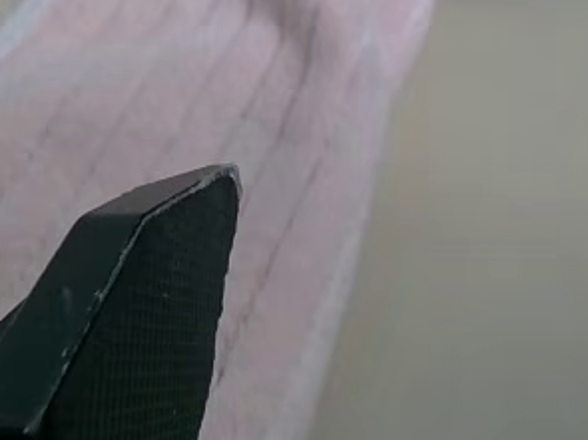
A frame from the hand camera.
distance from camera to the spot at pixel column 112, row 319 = 7 cm
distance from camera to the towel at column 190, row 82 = 19 cm
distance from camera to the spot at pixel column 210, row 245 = 10 cm
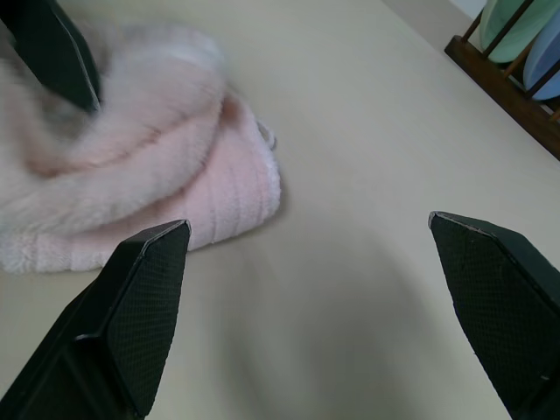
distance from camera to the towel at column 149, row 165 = 14 cm
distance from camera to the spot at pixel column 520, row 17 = 34 cm
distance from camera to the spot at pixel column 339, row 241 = 19 cm
